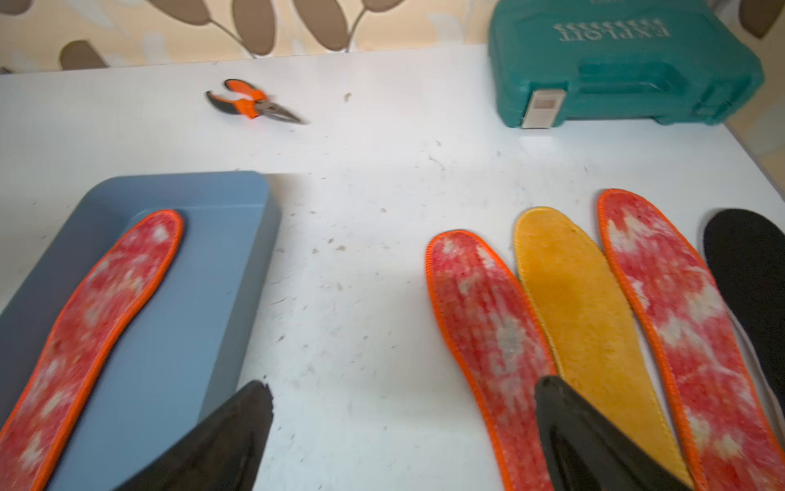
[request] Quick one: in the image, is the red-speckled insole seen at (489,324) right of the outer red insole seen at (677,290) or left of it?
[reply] Left.
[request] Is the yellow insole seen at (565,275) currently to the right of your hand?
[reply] Yes.
